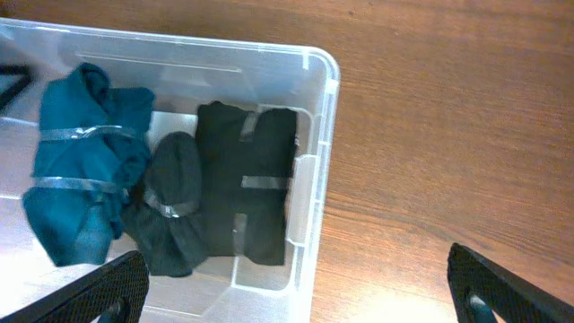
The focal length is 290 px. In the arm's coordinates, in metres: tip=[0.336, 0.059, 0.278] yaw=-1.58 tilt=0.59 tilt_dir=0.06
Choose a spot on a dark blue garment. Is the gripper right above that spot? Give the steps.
Dark blue garment: at (73, 214)
Going straight down, the gripper lands at: (293, 228)
Offset right in the picture ≈ -0.248 m
Offset up in the picture ≈ 0.009 m
Picture right, in the arm's axes = (cos(yaw), sin(yaw)) = (cos(-1.58), sin(-1.58)) = (-0.009, -1.000)
Picture up, in the arm's axes = (-sin(yaw), cos(yaw)) = (1.000, -0.009)
Move = offset right · picture right + offset up · picture up = -0.248 · (-0.009, -1.000) + 0.009 · (1.000, -0.009) = (0.011, 0.248) m
Target = tip + move = (0.336, 0.059) + (0.011, 0.248) = (0.347, 0.307) m
Length of the move = √(0.011² + 0.248²) = 0.248 m
Lined up (within 0.02 m)? 0.248 ≥ 0.02, so no
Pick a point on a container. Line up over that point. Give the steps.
Container: at (260, 76)
Going straight down, the gripper lands at: (293, 228)
Offset right in the picture ≈ -0.038 m
Offset up in the picture ≈ 0.165 m
Picture right, in the arm's axes = (cos(yaw), sin(yaw)) = (cos(-1.58), sin(-1.58)) = (-0.009, -1.000)
Picture up, in the arm's axes = (-sin(yaw), cos(yaw)) = (1.000, -0.009)
Move = offset right · picture right + offset up · picture up = -0.038 · (-0.009, -1.000) + 0.165 · (1.000, -0.009) = (0.165, 0.037) m
Target = tip + move = (0.336, 0.059) + (0.165, 0.037) = (0.501, 0.096) m
Length of the move = √(0.165² + 0.037²) = 0.169 m
Lined up before moving (within 0.02 m)? 0.169 ≥ 0.02, so no
